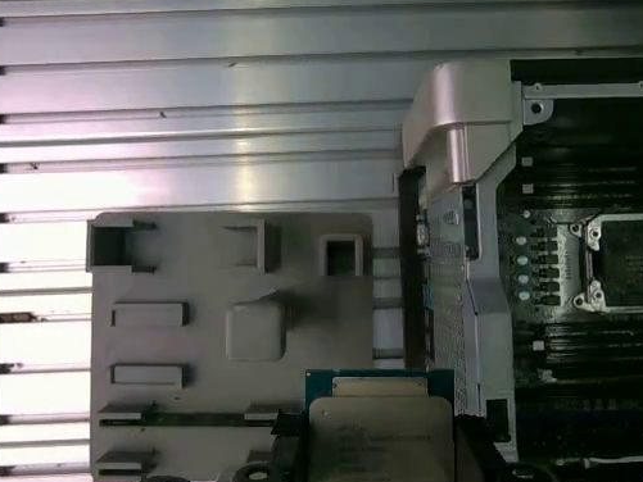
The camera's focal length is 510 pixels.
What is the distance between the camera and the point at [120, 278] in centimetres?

about 40.3 cm

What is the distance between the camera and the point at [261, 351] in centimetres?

about 25.8 cm

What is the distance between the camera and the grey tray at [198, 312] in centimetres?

about 40.0 cm

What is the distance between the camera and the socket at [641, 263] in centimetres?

about 37.2 cm

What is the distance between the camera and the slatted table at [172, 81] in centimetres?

about 41.6 cm

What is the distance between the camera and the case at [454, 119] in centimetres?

about 23.6 cm

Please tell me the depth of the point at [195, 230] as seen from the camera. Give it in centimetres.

about 40.3 cm

